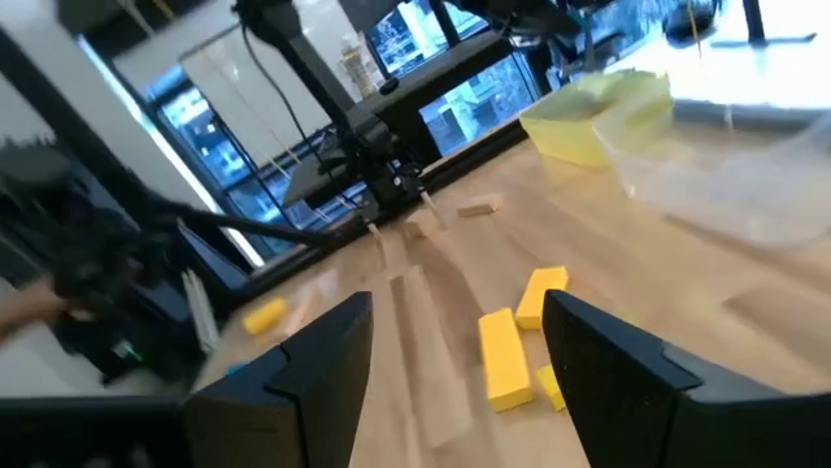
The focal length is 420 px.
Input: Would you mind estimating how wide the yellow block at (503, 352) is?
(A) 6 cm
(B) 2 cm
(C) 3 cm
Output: C
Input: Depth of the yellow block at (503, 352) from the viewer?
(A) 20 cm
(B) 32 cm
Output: B
